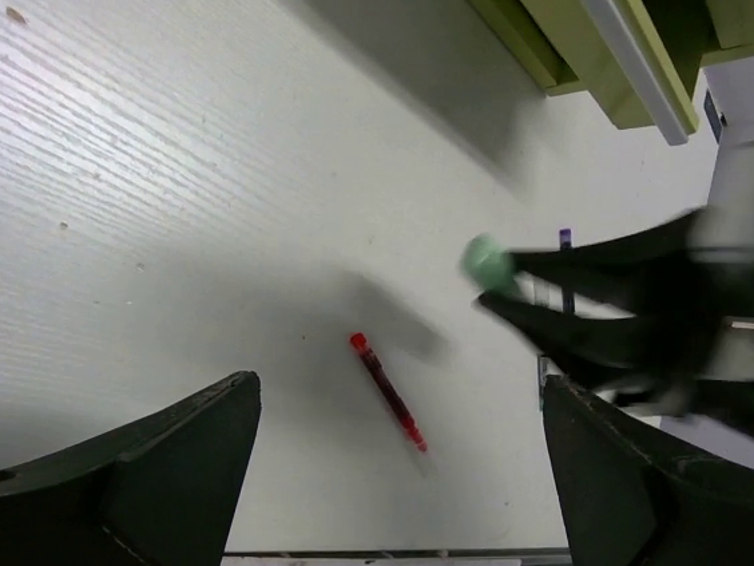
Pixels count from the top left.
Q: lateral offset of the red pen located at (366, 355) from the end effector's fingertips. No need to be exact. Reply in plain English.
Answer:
The sideways correction needed to align the end effector with the red pen is 1 inch to the left.
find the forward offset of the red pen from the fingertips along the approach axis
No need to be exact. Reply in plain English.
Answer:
The forward offset of the red pen from the gripper's fingertips along the approach axis is 5 inches.
